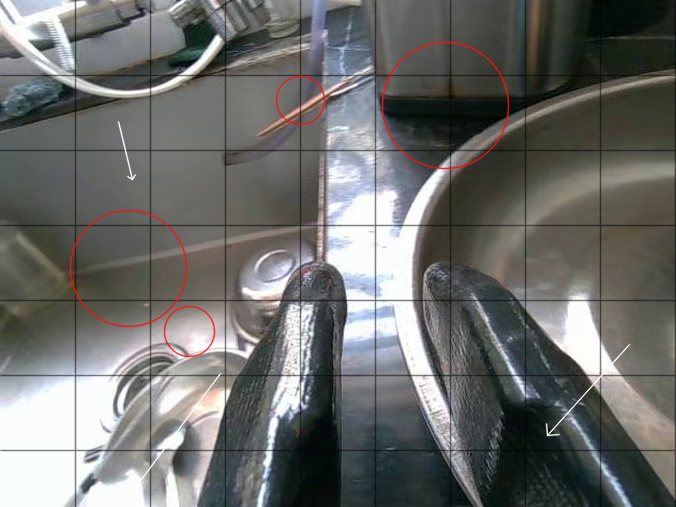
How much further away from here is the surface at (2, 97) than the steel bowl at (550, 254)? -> 13.1 inches
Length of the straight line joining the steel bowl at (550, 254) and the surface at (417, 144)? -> 3.7 inches
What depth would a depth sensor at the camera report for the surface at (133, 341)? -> 20.1 inches
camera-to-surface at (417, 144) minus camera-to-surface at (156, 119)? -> -9.4 inches
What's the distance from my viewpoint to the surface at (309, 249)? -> 19.1 inches
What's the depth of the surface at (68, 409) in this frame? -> 18.3 inches
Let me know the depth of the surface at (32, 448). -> 17.5 inches
